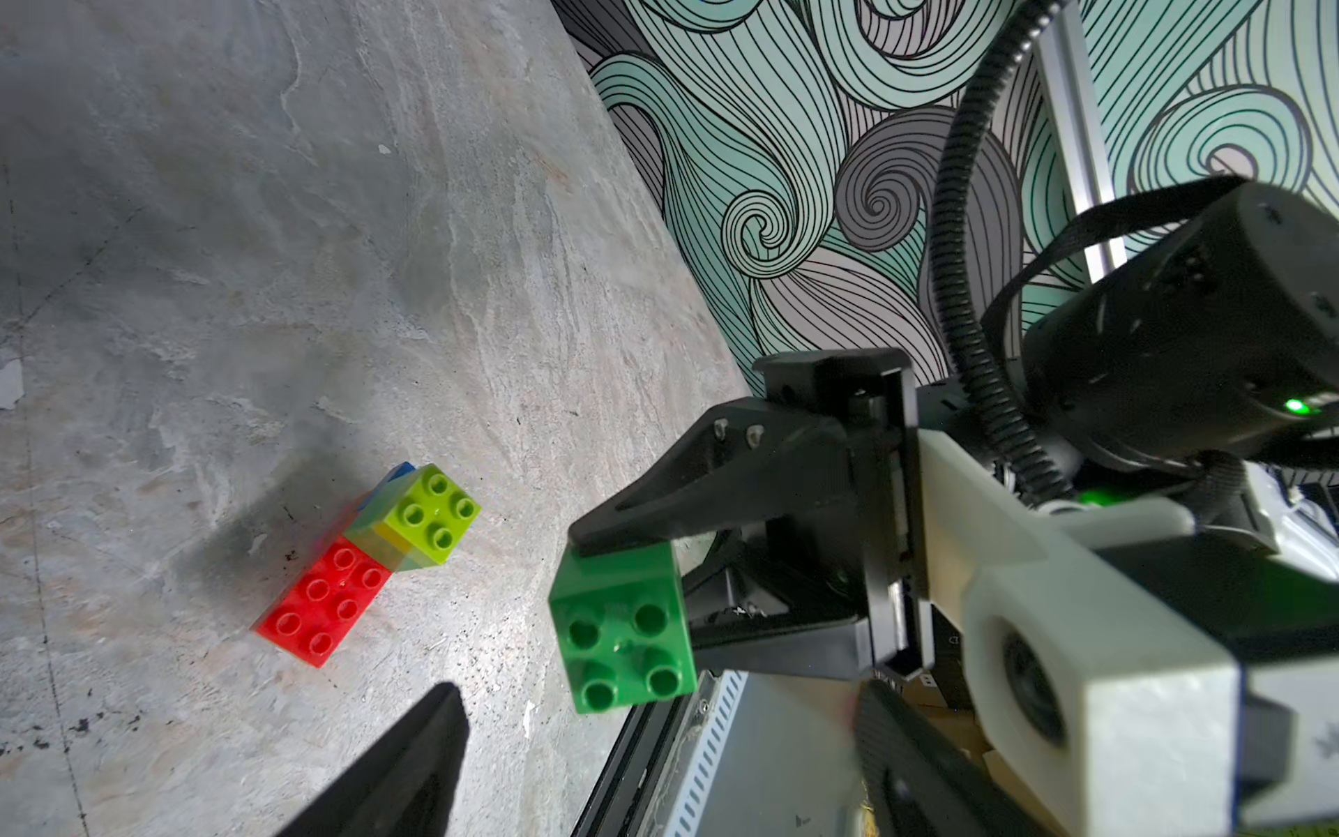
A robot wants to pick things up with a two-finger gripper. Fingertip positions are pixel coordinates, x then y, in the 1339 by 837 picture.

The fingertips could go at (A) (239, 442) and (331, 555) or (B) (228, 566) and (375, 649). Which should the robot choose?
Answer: B

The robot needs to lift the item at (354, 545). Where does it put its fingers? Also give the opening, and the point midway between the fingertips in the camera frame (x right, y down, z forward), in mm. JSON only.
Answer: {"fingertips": [[340, 520], [432, 582]], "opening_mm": 51, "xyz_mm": [-128, 56, 222]}

